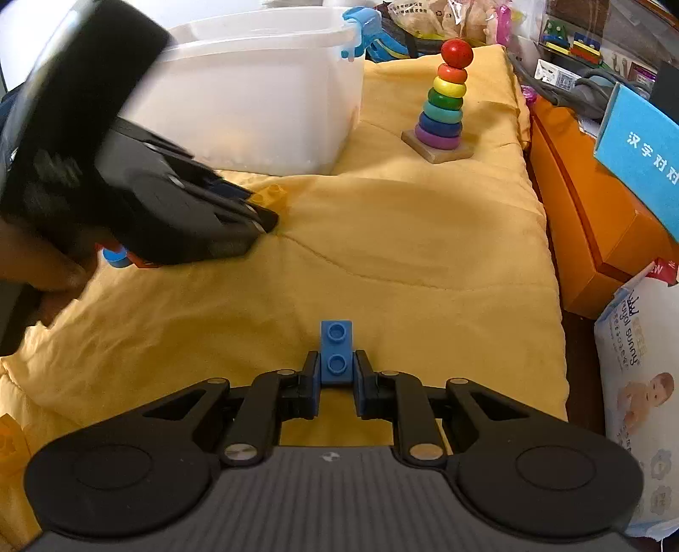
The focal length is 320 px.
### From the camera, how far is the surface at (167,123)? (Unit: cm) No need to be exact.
It's 24 cm away.

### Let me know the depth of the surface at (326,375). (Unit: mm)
The surface at (326,375) sits about 131 mm away.

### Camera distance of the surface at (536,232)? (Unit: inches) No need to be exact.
8 in, roughly.

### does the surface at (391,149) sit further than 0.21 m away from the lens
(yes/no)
Yes

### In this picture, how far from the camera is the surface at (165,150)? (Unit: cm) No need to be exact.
Looks like 17 cm.

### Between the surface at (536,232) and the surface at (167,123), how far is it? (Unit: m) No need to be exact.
roughly 0.34 m

